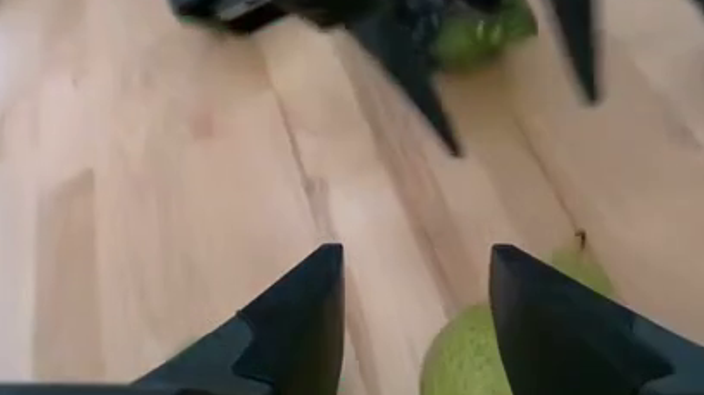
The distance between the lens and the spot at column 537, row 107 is 0.292 m.
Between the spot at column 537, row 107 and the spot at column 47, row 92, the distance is 0.376 m.
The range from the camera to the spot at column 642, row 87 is 0.278 m.
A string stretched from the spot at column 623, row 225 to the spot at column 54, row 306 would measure 0.323 m.
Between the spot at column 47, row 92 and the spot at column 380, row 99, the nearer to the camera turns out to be the spot at column 380, row 99.
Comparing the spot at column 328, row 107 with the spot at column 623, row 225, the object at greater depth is the spot at column 328, row 107.
